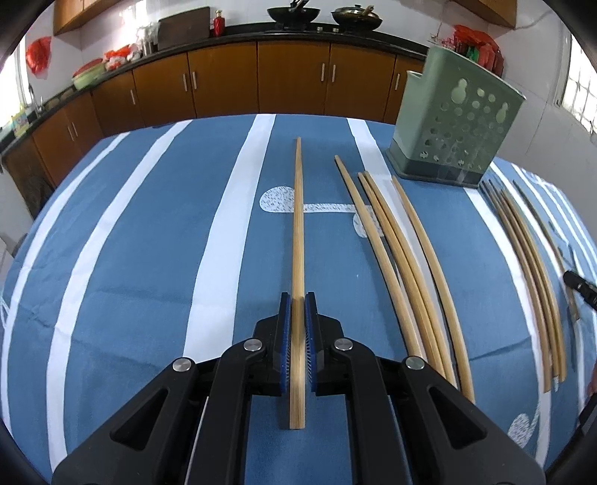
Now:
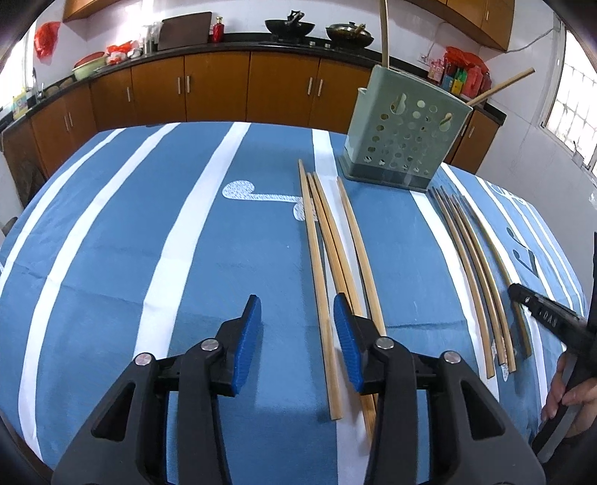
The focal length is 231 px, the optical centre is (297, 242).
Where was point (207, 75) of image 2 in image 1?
[213, 70]
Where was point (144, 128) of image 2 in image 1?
[151, 130]
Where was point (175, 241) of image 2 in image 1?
[209, 278]
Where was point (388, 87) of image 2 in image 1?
[447, 73]
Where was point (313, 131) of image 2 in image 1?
[349, 121]
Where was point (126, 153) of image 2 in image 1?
[133, 161]
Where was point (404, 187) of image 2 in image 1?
[457, 184]
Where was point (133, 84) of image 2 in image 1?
[136, 86]
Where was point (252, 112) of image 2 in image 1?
[264, 102]
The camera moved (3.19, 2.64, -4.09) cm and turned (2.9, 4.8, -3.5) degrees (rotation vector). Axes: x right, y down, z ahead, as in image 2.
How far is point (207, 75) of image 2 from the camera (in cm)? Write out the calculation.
In image 1: (213, 70)
Lens distortion: too large to triangulate
Depth ~ 96.0 cm
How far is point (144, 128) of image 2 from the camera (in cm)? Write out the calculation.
In image 1: (151, 130)
Lens distortion: too large to triangulate
Depth ~ 31.0 cm
